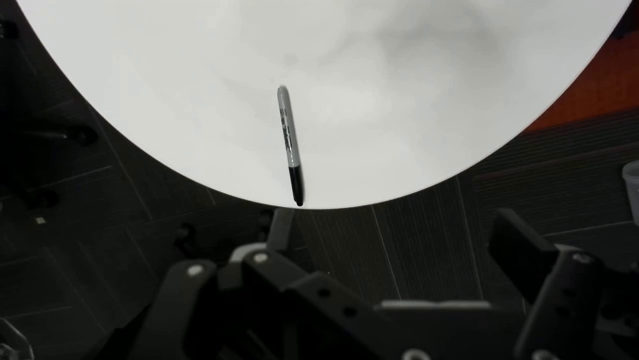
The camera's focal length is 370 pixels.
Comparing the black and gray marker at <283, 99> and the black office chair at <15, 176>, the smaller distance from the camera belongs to the black and gray marker.
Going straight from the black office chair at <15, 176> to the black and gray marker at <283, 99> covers 1.587 metres.
